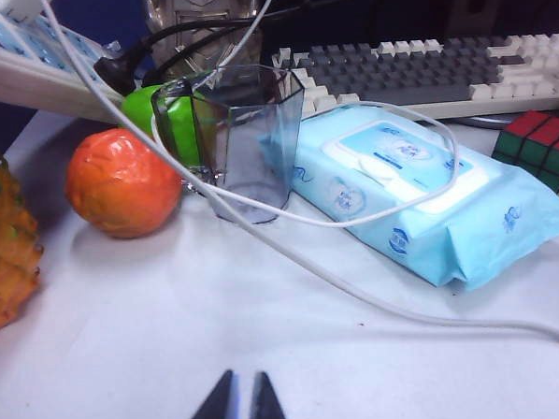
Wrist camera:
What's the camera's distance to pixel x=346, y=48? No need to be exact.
51 cm
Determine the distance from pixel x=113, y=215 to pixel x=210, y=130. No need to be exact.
9 cm
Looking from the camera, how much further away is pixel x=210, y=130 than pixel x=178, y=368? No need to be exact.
5 cm
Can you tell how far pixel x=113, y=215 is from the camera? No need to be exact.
29 cm
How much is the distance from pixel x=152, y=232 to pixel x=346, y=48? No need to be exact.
33 cm
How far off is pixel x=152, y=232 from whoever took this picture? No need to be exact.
33 cm
